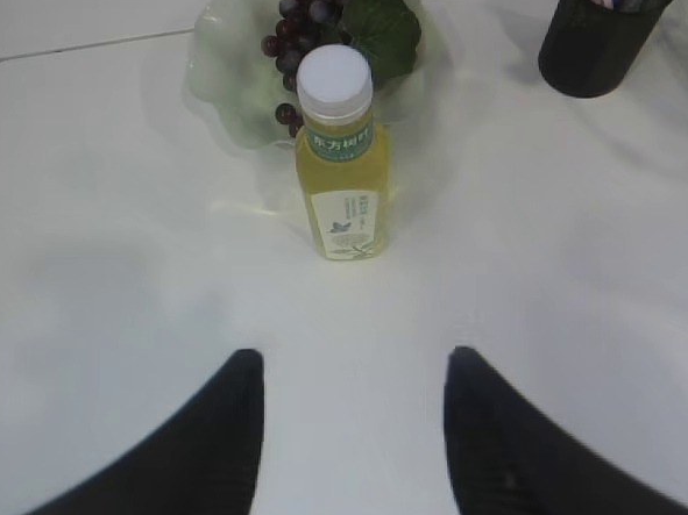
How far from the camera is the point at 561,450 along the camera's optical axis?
8.1cm

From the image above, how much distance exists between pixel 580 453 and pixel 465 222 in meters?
0.413

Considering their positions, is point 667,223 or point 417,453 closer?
point 417,453

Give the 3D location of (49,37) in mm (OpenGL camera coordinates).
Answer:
(-300, 225, -582)

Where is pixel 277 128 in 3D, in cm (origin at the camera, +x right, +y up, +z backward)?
(-6.0, 11.7, -51.6)

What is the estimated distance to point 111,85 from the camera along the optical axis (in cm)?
55.7

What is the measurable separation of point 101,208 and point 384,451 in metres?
0.316

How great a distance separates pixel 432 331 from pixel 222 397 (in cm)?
36.8

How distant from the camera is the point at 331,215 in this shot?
1.280 ft

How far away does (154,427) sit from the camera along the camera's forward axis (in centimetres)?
43.4

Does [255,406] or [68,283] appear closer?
[255,406]

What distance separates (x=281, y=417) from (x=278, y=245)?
0.459 ft

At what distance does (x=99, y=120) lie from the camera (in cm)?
54.1

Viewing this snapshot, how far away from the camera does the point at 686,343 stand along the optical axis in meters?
0.439

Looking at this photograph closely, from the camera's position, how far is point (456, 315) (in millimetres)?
455

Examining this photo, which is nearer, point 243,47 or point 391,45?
point 391,45

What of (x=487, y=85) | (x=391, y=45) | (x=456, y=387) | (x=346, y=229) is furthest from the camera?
(x=487, y=85)

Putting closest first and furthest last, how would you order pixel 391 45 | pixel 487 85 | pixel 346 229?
pixel 346 229, pixel 391 45, pixel 487 85

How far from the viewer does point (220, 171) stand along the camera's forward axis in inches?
20.26

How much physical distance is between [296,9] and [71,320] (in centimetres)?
32.6

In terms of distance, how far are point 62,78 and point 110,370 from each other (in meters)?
0.302

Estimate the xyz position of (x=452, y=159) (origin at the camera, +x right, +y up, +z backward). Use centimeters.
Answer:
(9.7, 8.7, -50.8)

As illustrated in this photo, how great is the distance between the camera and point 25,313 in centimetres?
47.2
